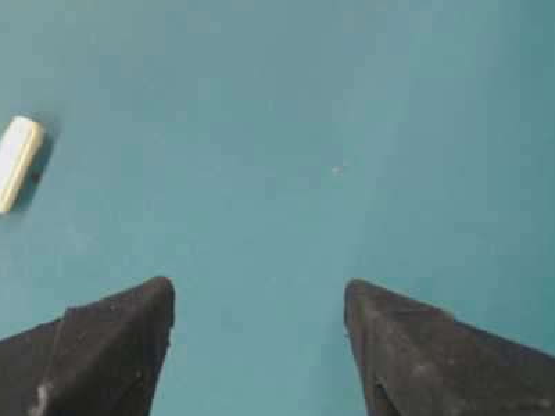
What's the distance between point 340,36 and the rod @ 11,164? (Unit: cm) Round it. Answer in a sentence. The distance separating point 340,36 and the rod @ 11,164 is roughly 9 centimeters.
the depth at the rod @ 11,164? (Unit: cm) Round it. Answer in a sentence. Measured from the camera, the rod @ 11,164 is 22 centimeters away.
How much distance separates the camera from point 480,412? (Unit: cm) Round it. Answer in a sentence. The camera is separated from point 480,412 by 9 centimeters.
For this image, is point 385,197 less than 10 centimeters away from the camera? no
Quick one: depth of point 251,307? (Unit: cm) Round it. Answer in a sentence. The picture puts point 251,307 at a depth of 23 centimeters.
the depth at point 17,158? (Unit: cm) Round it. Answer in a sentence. The distance between the lens and point 17,158 is 22 centimeters.
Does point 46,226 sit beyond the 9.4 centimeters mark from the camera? yes
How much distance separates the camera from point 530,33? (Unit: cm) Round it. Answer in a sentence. Point 530,33 has a depth from the camera of 25 centimeters.
